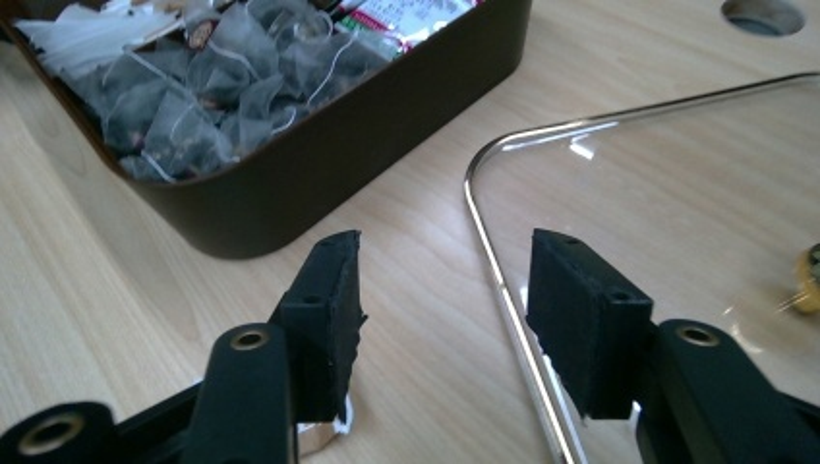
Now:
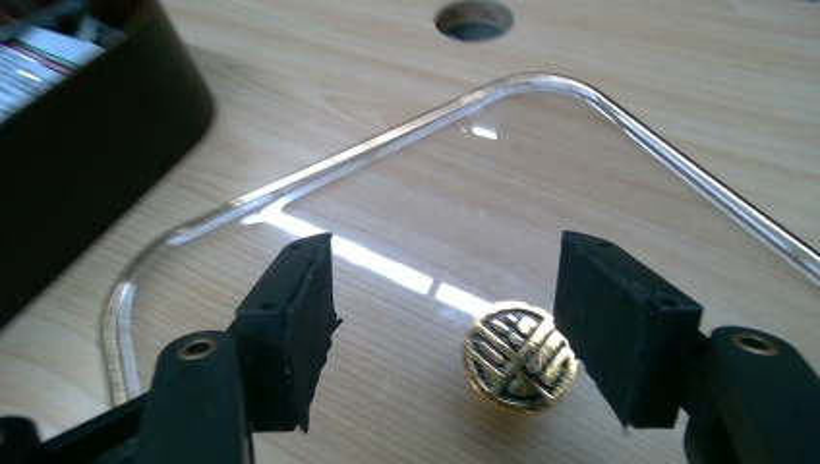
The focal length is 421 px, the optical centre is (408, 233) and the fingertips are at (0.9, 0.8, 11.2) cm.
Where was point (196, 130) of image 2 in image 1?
[513, 64]
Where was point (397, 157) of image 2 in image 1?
[689, 119]
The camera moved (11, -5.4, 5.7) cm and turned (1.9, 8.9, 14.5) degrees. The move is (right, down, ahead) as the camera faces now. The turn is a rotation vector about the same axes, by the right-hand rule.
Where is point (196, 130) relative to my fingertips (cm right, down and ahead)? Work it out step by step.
Same point in image 1: (513, 64)
Lens distortion: small
Corrected for the turn = (513, 64) rotated by (-1.9, -8.9, -14.5) degrees = (403, 71)
Parallax in x = 403 - 196 = 207 px
Pixels from centre = 403 - 408 = -5 px
Depth = (focal length · move right - pixels from centre · move ahead) / parallax = (421 · 11 - (-5) · 5.7) / 207 = (4631 - (-28.5)) / 207 = 4659.5 / 207 = 22.5 cm
Right of the camera = (x - centre x) · depth / focal length = (196 - 408) · 22.5 / 421 = -11.3 cm
Down from the camera = (y - centre y) · depth / focal length = (130 - 233) · 22.5 / 421 = -5.5 cm
Offset = (right, down, depth) - fingertips = (-11.3, -5.5, 22.5) - (0.9, 0.8, 11.2) = (-12.2, -6.3, 11.3) cm
Between the fingers? no
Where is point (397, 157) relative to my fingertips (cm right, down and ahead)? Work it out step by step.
Same point in image 1: (689, 119)
Lens distortion: small
Corrected for the turn = (689, 119) rotated by (-1.9, -8.9, -14.5) degrees = (570, 89)
Parallax in x = 570 - 397 = 173 px
Pixels from centre = 570 - 408 = 162 px
Depth = (focal length · move right - pixels from centre · move ahead) / parallax = (421 · 11 - 162 · 5.7) / 173 = (4631 - 923.4) / 173 = 3707.6 / 173 = 21.4 cm
Right of the camera = (x - centre x) · depth / focal length = (397 - 408) · 21.4 / 421 = -0.6 cm
Down from the camera = (y - centre y) · depth / focal length = (157 - 233) · 21.4 / 421 = -3.9 cm
Offset = (right, down, depth) - fingertips = (-0.6, -3.9, 21.4) - (0.9, 0.8, 11.2) = (-1.5, -4.7, 10.2) cm
Between the fingers? no
